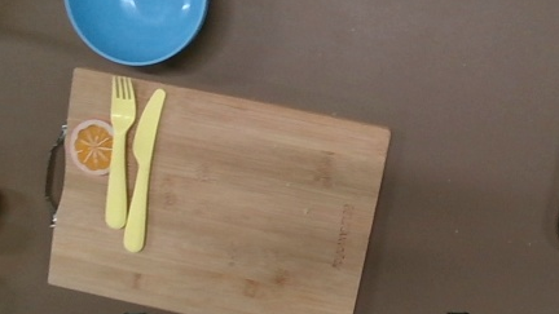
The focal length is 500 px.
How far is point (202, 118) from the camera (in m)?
0.511
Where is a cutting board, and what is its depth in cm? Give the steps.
Position in the image: (264, 199)
Edges: (63, 175), (367, 238)
Apparent size = √((367 - 63)² + (238 - 175)²) = 310 px
Physical size ≈ 32.7 cm
Depth = focal length · physical size / apparent size = 500 · 32.7 / 310 = 52.7 cm
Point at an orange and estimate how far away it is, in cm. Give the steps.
Position in the image: (91, 138)
Edges: (90, 119), (90, 173)
Apparent size = 173 - 119 = 54 px
Physical size ≈ 5.7 cm
Depth = focal length · physical size / apparent size = 500 · 5.7 / 54 = 52.8 cm
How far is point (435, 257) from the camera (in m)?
0.527
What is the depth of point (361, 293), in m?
0.535
